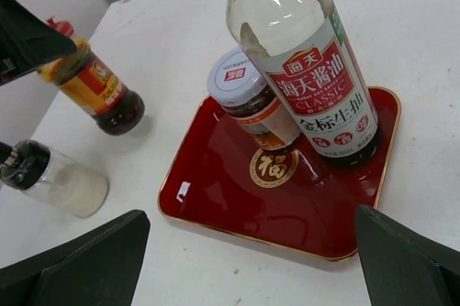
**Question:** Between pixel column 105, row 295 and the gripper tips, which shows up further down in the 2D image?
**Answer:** Pixel column 105, row 295 is further down in the 2D image.

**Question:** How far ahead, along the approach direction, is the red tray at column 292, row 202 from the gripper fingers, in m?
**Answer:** Approximately 0.115 meters.

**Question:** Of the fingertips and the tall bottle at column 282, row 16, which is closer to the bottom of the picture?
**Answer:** The fingertips are closer to the bottom edge than the tall bottle at column 282, row 16.

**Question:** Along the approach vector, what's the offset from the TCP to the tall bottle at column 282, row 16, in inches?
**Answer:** 4.4 inches forward.

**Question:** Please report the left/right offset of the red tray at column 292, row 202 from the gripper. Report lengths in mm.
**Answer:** Maybe 34 millimeters right.

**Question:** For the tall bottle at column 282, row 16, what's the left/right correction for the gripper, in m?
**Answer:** Looks like 0.017 meters right.

